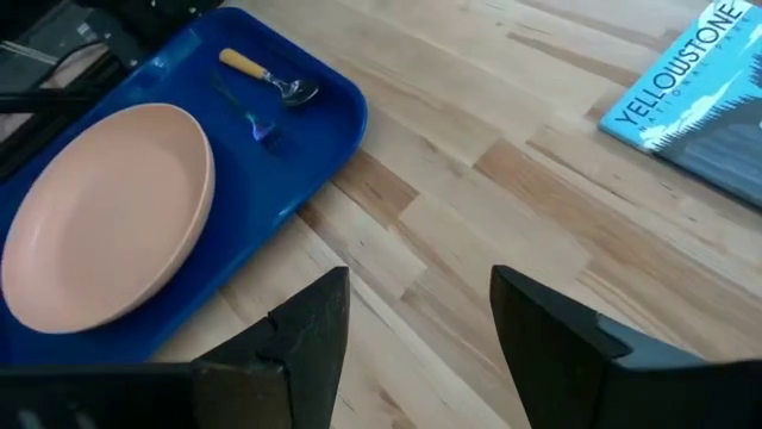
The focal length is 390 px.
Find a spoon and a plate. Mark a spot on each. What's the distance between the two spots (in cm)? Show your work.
Spoon: pixel (268, 74), depth ~ 44.8 cm
Plate: pixel (107, 215), depth ~ 42.9 cm
Offset in the image plane ~ 23.9 cm
Depth offset = 44.8 - 42.9 = 1.9 cm
Straight-line distance = sqrt(offset in the image plane**2 + depth offset**2) = sqrt(23.9**2 + 1.9**2) = 24.0 cm
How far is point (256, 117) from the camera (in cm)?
43.4
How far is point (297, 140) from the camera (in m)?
0.403
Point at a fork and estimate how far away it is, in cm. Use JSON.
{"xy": [253, 117], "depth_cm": 43.2}
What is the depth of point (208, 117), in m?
0.456
